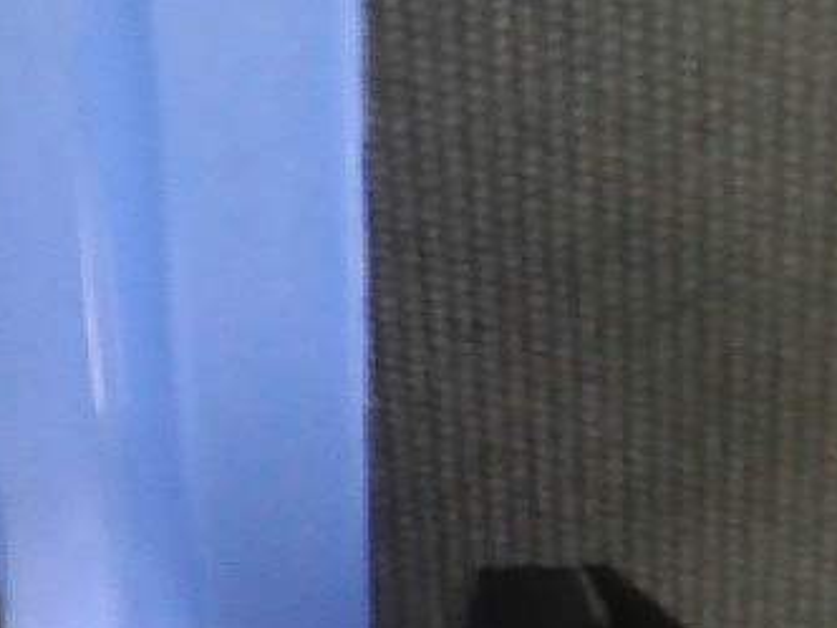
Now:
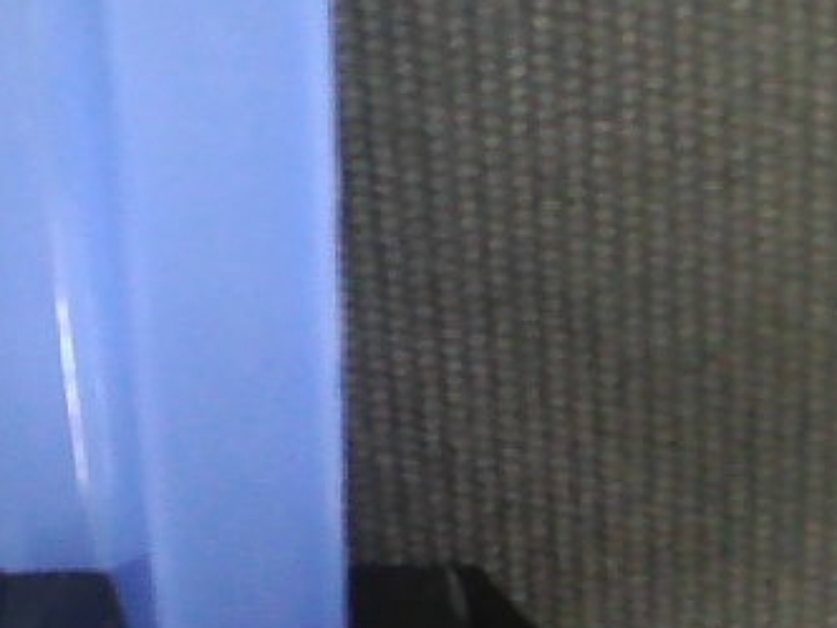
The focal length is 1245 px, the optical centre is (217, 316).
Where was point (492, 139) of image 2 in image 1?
[477, 90]
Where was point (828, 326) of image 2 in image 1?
[799, 275]
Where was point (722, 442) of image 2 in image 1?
[697, 388]
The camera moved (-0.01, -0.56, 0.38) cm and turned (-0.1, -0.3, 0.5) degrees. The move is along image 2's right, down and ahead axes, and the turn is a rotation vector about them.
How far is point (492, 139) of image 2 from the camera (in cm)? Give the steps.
Match in image 1: (477, 90)
Lens distortion: small
With the camera's turn undone = (477, 90) rotated by (0.1, 0.3, -0.5) degrees = (482, 85)
Disparity in y = 85 - 139 = -54 px
Pixels from centre = 85 - 316 = -231 px
Depth = (focal length × move down - pixels from centre × move ahead) / disparity = (1245 × (-0.56) - (-231) × 0.38) / (-54) = (-697.2 - (-87.78)) / (-54) = -609.42 / (-54) = 11.3 cm
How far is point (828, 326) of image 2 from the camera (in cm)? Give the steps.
Match in image 1: (799, 275)
Lens distortion: small
With the camera's turn undone = (799, 275) rotated by (0.1, 0.3, -0.5) degrees = (807, 268)
Disparity in y = 268 - 326 = -58 px
Pixels from centre = 268 - 316 = -48 px
Depth = (focal length × move down - pixels from centre × move ahead) / disparity = (1245 × (-0.56) - (-48) × 0.38) / (-58) = (-697.2 - (-18.24)) / (-58) = -678.96 / (-58) = 11.7 cm
